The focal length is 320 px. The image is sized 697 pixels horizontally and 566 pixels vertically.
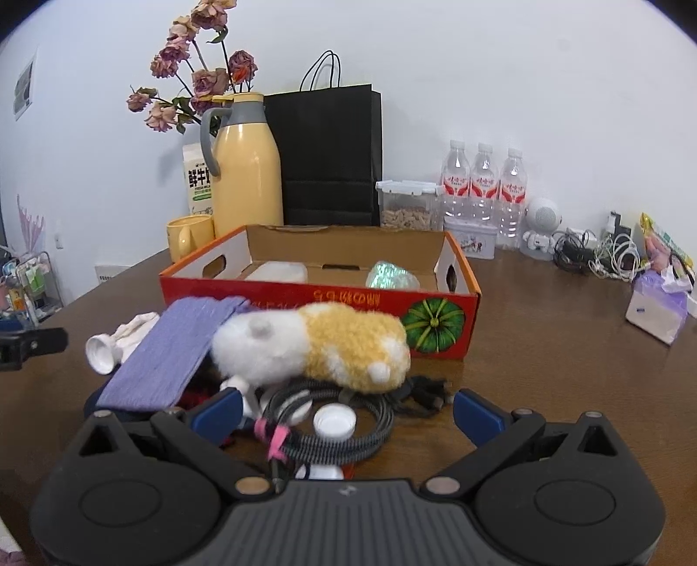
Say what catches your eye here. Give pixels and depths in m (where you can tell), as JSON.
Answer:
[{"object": "purple knit pouch", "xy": [174, 353], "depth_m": 0.226}, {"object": "white bottle cap", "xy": [334, 423], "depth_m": 0.218}, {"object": "red cardboard box", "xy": [305, 301]}, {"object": "pink tie", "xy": [275, 436]}, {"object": "coiled black cable", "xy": [350, 443]}, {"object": "plush hamster", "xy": [314, 346], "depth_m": 0.215}]

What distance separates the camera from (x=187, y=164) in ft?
1.924

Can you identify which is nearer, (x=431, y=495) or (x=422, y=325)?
(x=431, y=495)

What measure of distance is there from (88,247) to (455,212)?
1.453 metres

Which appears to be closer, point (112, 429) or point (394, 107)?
point (112, 429)

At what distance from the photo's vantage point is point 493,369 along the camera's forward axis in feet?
0.935

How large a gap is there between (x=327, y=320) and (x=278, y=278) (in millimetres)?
172

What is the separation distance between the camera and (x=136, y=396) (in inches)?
7.51

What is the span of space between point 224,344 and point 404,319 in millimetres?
156

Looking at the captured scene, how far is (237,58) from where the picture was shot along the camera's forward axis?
1.503ft

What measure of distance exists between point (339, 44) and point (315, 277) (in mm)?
569

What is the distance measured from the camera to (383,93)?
59.1 cm

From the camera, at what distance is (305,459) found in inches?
6.92

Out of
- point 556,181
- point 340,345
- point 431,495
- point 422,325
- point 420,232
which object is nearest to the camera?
point 431,495

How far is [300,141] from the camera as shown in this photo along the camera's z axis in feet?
1.952

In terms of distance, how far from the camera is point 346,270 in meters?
0.505

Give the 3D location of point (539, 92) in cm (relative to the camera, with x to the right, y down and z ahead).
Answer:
(41.2, -48.2, 48.9)

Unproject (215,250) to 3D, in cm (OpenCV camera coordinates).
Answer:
(-18.6, -8.8, 41.7)
